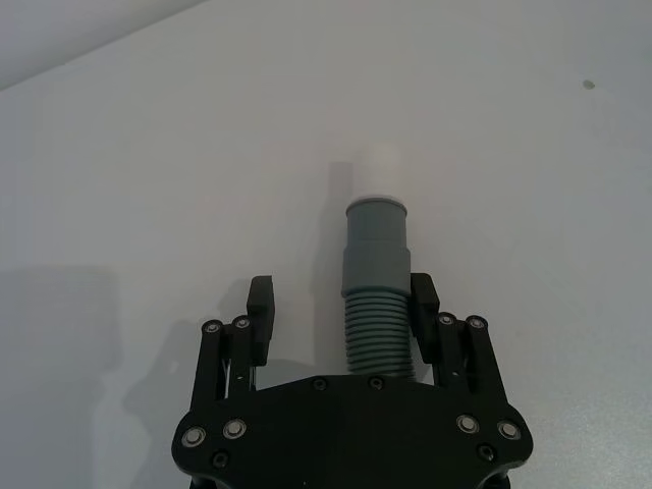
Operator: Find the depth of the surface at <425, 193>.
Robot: 7.2 inches.
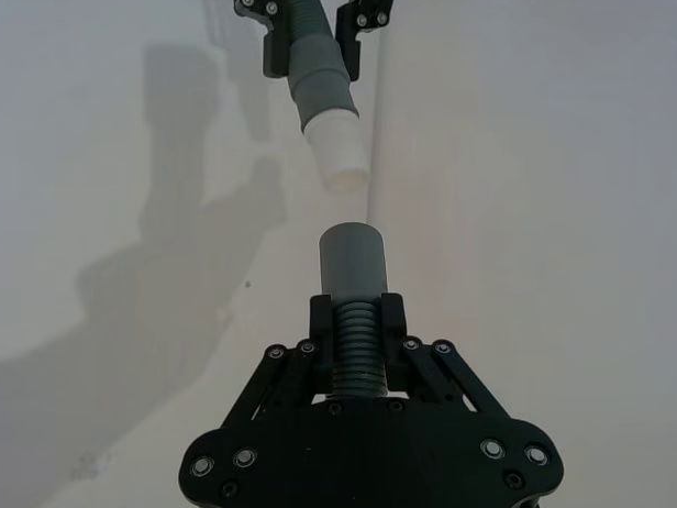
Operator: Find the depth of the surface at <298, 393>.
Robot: 5.4 inches.
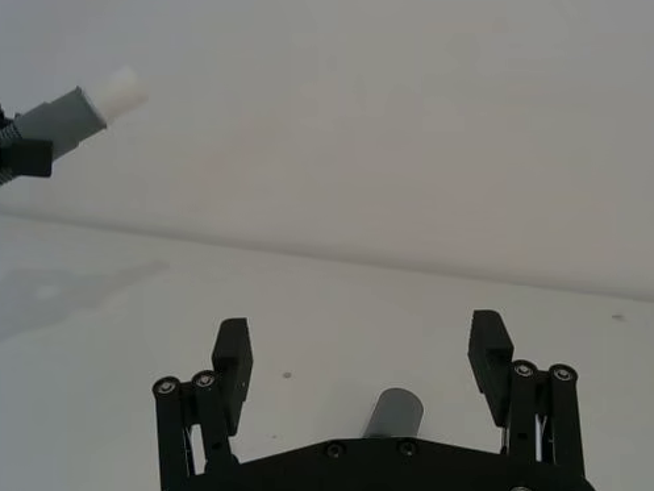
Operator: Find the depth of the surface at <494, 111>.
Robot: 15.0 inches.
